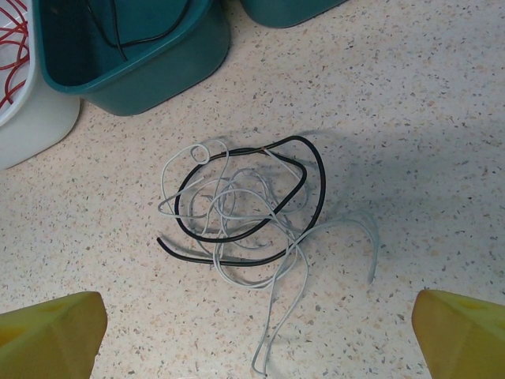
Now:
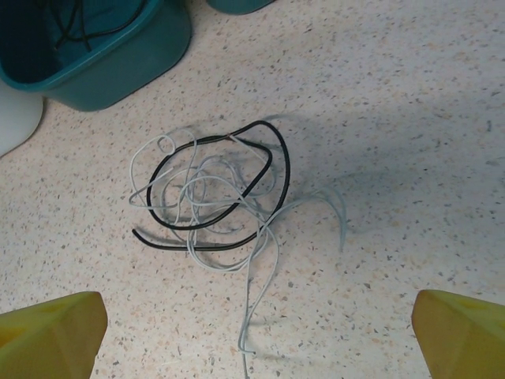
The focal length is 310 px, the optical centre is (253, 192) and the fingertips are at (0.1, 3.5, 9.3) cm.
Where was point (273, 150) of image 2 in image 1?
[307, 166]
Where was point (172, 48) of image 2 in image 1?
[210, 58]
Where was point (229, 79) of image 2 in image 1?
[265, 91]
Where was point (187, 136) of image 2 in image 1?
[219, 146]
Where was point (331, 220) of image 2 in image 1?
[365, 244]
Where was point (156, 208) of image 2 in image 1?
[183, 217]
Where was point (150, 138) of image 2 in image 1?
[183, 146]
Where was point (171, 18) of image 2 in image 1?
[212, 29]
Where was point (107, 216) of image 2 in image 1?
[133, 221]
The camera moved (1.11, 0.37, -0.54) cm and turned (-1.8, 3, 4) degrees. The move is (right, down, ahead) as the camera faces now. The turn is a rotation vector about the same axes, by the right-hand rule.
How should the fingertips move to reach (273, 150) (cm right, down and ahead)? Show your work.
In image 1: (307, 166)
Lens distortion: small, but the point shifts too little to triangulate reliably
Depth ~ 23.9 cm
Right of the camera = (x - centre x) * depth / focal length = (273 - 253) * 23.9 / 310 = 1.5 cm
Down from the camera = (y - centre y) * depth / focal length = (150 - 192) * 23.9 / 310 = -3.2 cm
Offset = (right, down, depth) - fingertips = (1.5, -3.2, 23.9) - (0.1, 3.5, 9.3) = (1.4, -6.7, 14.6) cm
Between the fingers? no
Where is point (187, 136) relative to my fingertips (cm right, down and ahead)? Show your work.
In image 1: (219, 146)
Lens distortion: small
With the camera's turn undone = (219, 146) rotated by (1.8, -3, -4) degrees = (199, 139)
Disparity in x = 199 - 187 = 12 px
Pixels from centre = 199 - 253 = -54 px
Depth = (focal length * move right - pixels from centre * move ahead) / disparity = (310 * 1.11 - (-54) * (-0.54)) / 12 = (344.1 - 29.16) / 12 = 314.94 / 12 = 26.2 cm
Right of the camera = (x - centre x) * depth / focal length = (187 - 253) * 26.2 / 310 = -5.6 cm
Down from the camera = (y - centre y) * depth / focal length = (136 - 192) * 26.2 / 310 = -4.7 cm
Offset = (right, down, depth) - fingertips = (-5.6, -4.7, 26.2) - (0.1, 3.5, 9.3) = (-5.7, -8.2, 16.9) cm
Between the fingers? no
